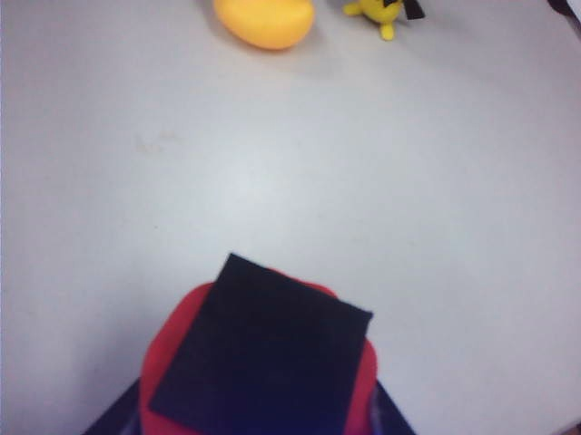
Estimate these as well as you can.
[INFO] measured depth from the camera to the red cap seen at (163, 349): 3.2 in
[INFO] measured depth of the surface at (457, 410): 5.7 in
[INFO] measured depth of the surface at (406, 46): 9.2 in
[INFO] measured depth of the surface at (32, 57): 6.4 in
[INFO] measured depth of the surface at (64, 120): 6.0 in
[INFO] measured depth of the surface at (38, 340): 4.7 in
